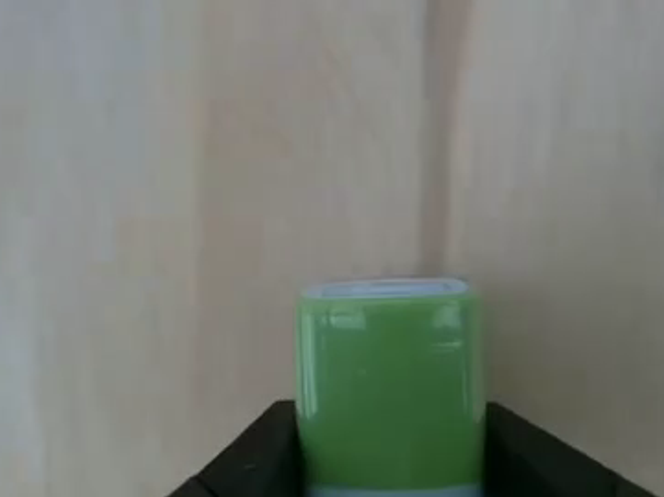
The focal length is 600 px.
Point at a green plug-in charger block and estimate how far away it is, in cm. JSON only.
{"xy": [390, 404], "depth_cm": 8.4}
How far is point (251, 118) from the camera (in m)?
0.121
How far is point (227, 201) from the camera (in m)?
0.125
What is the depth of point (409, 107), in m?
0.111
